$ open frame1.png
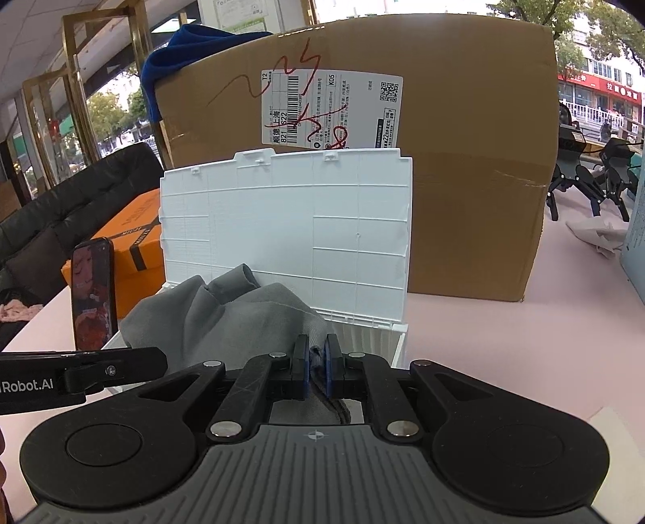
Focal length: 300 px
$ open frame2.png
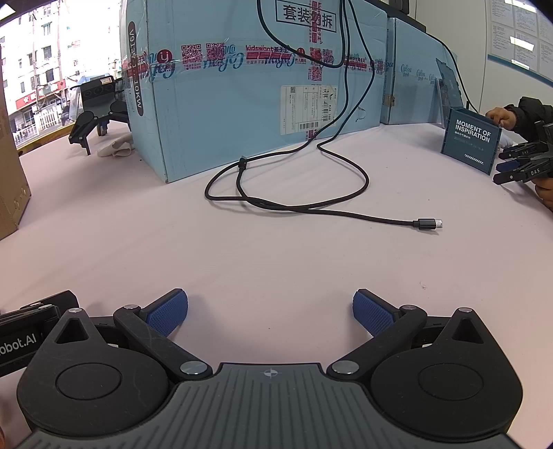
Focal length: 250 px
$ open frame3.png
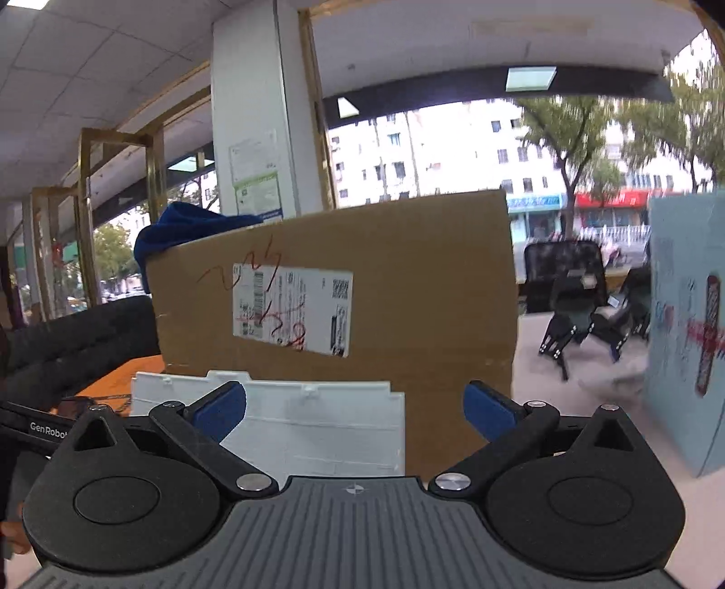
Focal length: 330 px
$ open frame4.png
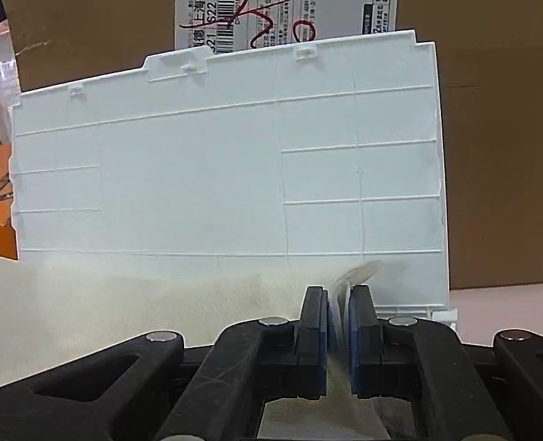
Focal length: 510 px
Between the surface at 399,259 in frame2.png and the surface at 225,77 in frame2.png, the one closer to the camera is the surface at 399,259 in frame2.png.
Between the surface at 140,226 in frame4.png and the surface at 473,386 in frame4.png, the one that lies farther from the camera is the surface at 140,226 in frame4.png.
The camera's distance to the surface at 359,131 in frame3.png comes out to 3.509 metres.
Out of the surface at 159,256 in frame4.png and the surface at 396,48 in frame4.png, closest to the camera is the surface at 396,48 in frame4.png.
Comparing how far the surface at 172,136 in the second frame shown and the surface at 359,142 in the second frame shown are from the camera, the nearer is the surface at 172,136 in the second frame shown.
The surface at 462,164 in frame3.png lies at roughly 3.394 metres from the camera.
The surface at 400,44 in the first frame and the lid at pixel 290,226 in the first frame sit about 0.173 metres from each other.
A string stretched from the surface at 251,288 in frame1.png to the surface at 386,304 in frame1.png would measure 0.092 metres.
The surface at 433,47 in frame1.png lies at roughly 0.174 metres from the camera.
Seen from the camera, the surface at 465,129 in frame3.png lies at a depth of 3.267 metres.
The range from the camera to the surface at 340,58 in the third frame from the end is 0.352 metres.
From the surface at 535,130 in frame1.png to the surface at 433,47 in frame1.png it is 0.106 metres.
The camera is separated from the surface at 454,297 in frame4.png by 0.328 metres.
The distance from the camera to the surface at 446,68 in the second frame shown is 0.430 metres.
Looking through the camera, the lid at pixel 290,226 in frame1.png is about 0.191 metres away.
